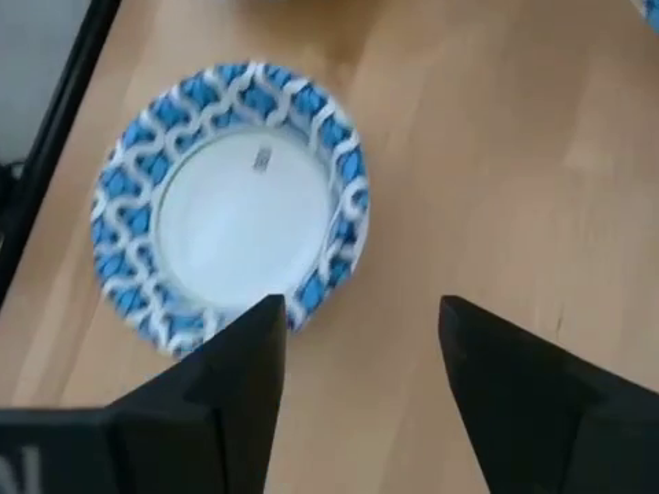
Tell me: the spot at (284,78) or the spot at (74,62), which is nearer the camera? -> The spot at (284,78).
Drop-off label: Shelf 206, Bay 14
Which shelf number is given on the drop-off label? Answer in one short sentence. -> The label gives shelf 206.
Looking at this photo, what's the depth of the spot at (378,136)? -> 28.8 cm.
For this image, determine the depth of the spot at (536,238). -> 25.3 cm.
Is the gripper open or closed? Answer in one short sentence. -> The gripper is open.
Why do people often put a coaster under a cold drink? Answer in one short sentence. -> A coaster keeps moisture from the glass from marking the table.
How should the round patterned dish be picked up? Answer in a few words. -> Gently, by its rim
From where this photo was taken, how far away is the bowl at (229,192)? -> 29.7 cm.
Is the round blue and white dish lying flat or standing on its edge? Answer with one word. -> Flat
